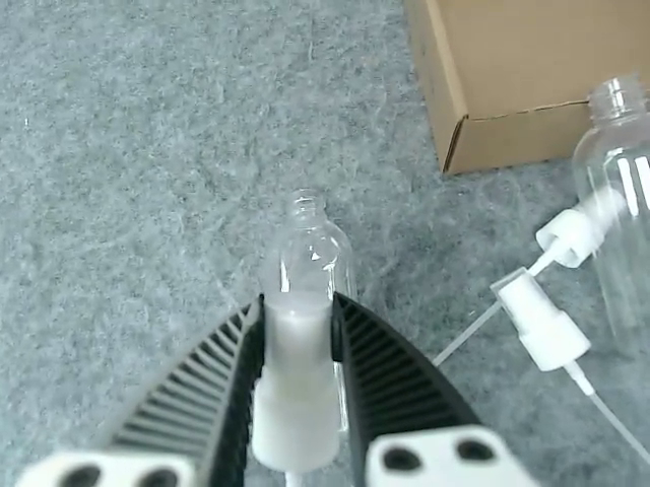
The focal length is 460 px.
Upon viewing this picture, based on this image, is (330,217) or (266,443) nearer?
(266,443)

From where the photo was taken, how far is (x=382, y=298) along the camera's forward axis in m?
0.21

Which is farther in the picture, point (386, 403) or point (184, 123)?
point (184, 123)

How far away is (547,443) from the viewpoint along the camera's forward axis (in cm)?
18.5

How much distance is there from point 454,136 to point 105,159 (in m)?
0.19

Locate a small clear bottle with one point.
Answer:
(306,254)

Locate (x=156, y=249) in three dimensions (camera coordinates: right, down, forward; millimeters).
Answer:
(-86, 0, 236)

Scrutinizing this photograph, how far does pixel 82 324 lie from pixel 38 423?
4.9 centimetres

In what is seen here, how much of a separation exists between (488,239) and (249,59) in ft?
0.56

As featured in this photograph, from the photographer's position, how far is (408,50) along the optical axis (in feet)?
0.86

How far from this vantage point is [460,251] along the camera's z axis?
216 mm

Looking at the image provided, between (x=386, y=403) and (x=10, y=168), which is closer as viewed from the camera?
(x=386, y=403)

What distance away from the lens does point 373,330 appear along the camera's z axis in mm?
117

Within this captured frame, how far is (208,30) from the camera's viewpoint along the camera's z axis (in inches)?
11.26

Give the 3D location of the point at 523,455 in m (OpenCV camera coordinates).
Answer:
(0.080, 0.083, 0.185)

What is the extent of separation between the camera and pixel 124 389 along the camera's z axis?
0.706 feet

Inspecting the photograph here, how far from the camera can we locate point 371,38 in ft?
0.88

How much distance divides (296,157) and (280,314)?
0.14 meters
